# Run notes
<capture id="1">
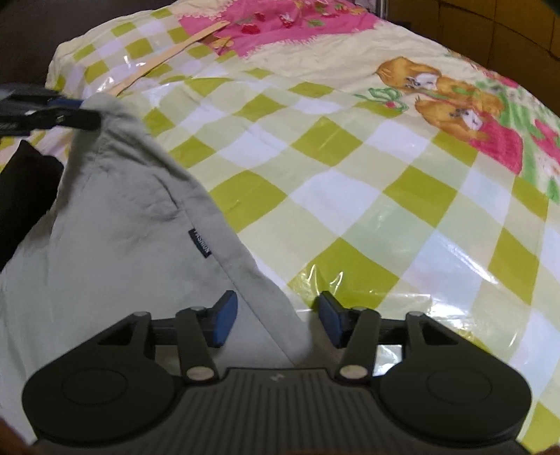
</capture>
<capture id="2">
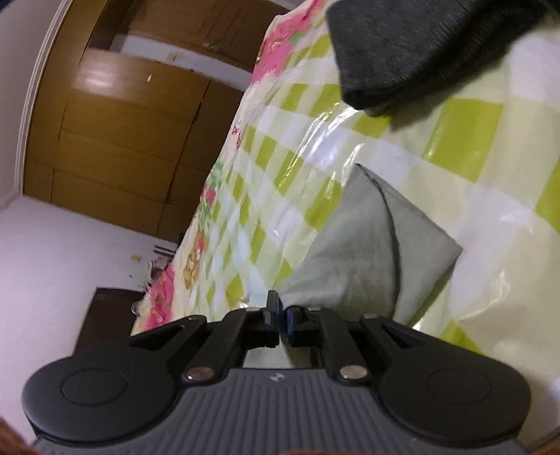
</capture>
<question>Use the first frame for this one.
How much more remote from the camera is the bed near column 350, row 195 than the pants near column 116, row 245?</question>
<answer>approx. 5.4 cm</answer>
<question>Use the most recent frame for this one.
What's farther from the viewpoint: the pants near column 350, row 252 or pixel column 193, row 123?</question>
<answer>pixel column 193, row 123</answer>
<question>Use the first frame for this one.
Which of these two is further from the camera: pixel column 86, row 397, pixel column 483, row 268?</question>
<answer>pixel column 483, row 268</answer>
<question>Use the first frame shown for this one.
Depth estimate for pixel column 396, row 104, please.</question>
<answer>approx. 30.9 cm</answer>
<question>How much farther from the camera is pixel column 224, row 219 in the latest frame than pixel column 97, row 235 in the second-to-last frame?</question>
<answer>46.5 cm</answer>
